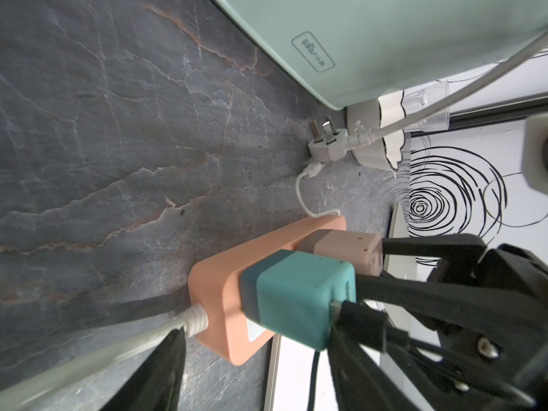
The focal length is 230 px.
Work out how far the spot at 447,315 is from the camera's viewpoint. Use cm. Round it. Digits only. 11
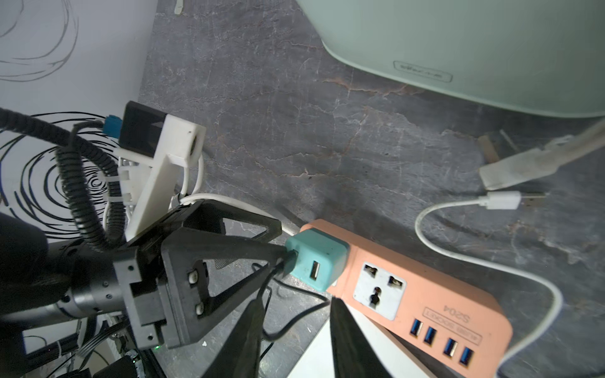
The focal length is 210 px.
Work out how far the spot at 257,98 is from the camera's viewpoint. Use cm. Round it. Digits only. 27
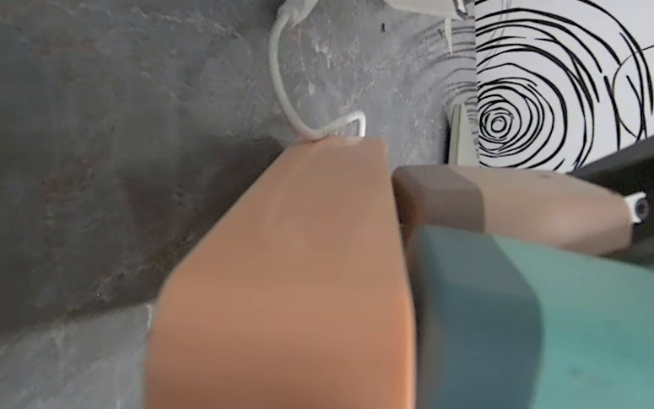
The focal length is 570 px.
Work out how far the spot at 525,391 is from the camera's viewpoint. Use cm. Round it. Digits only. 7
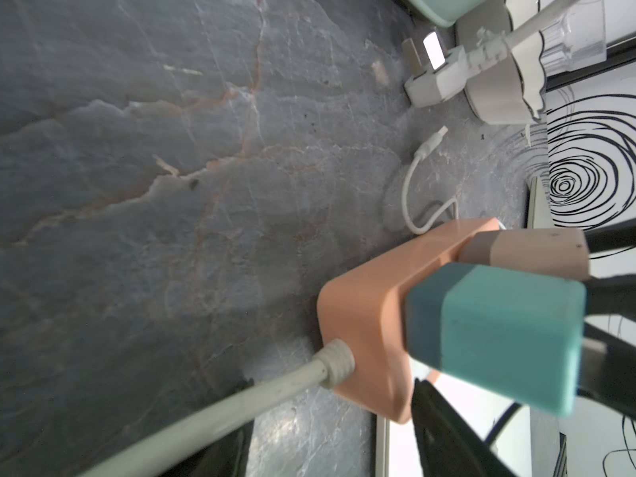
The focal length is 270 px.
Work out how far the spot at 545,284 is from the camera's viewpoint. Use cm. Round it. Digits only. 8
